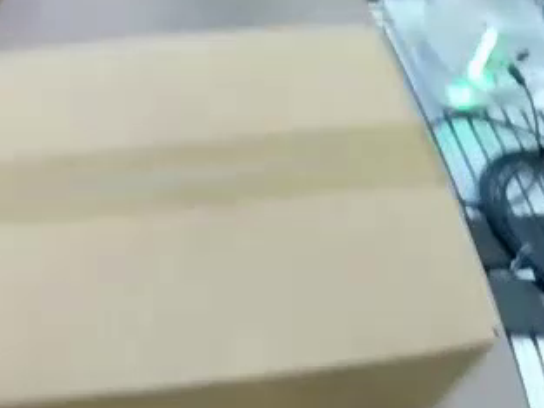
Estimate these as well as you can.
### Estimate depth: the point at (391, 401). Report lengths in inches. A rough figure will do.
14 in.

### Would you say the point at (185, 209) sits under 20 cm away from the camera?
No.

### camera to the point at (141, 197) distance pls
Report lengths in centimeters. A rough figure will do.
33 cm.

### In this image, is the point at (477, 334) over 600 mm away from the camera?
No.

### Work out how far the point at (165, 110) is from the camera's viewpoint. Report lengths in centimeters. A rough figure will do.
38 cm.

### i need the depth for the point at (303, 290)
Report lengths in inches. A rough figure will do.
12 in.

